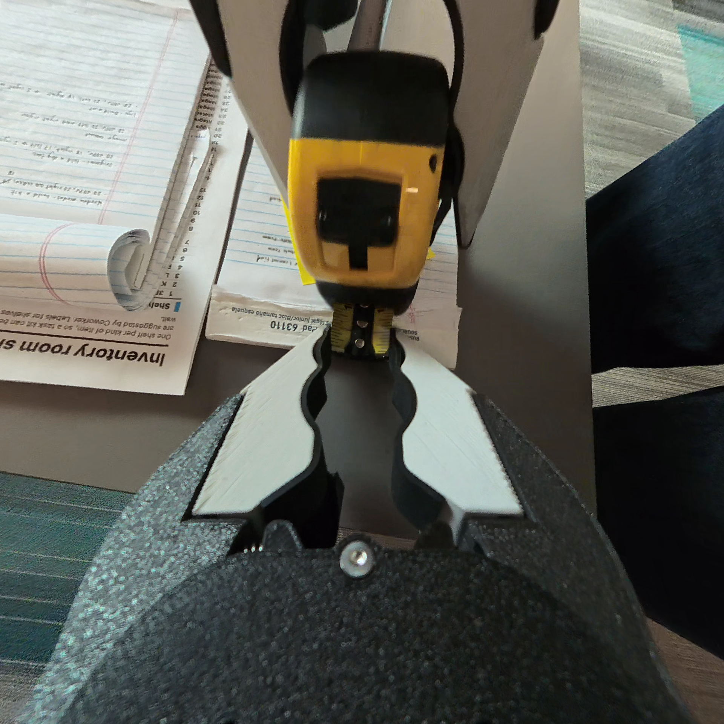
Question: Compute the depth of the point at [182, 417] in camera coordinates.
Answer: 0.140 m

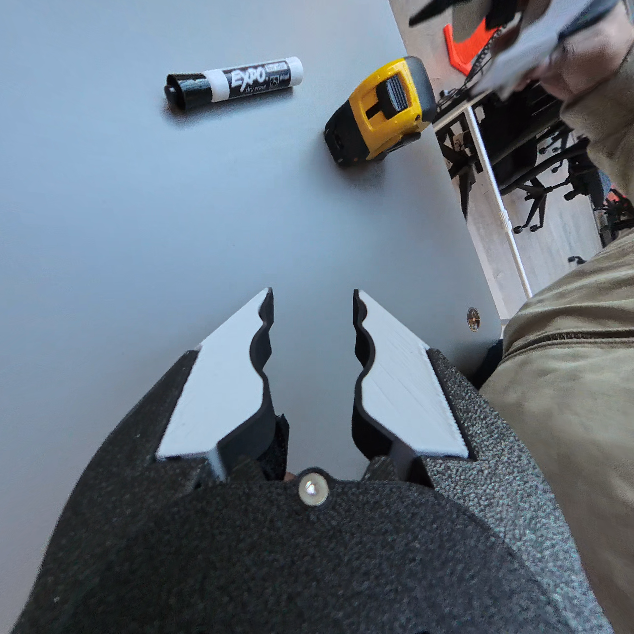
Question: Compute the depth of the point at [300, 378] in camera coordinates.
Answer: 0.216 m

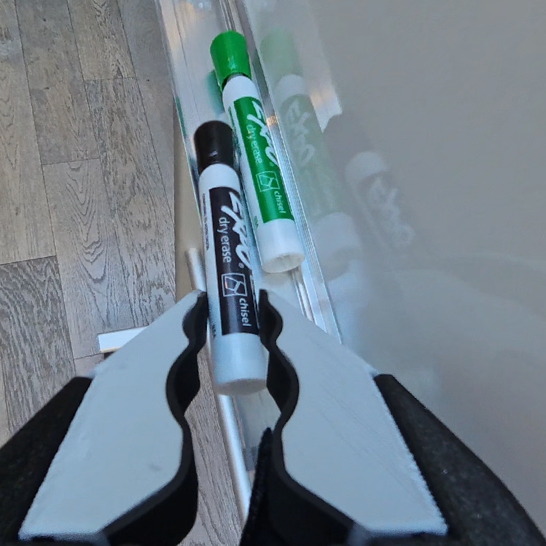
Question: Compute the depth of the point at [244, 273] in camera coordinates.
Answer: 0.147 m

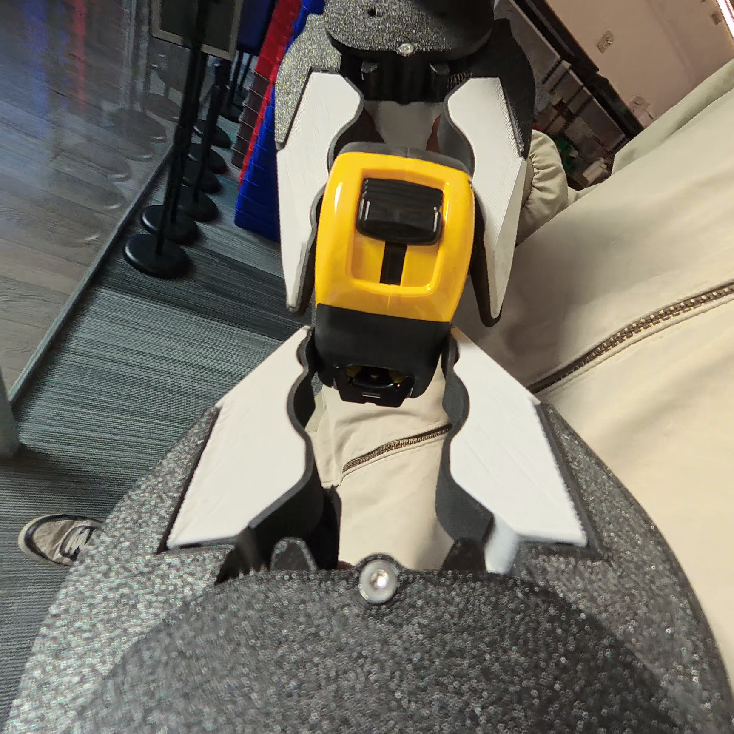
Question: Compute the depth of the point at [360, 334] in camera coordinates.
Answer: 0.113 m

